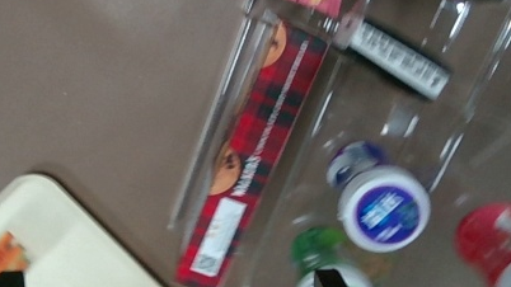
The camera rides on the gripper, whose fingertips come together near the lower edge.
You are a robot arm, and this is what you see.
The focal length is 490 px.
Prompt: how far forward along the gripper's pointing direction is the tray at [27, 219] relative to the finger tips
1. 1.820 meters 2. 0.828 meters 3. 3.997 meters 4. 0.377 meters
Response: 4

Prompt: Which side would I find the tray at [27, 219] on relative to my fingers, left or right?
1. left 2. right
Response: 1

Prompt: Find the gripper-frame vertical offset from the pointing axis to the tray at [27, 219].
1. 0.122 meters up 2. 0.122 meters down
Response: 2

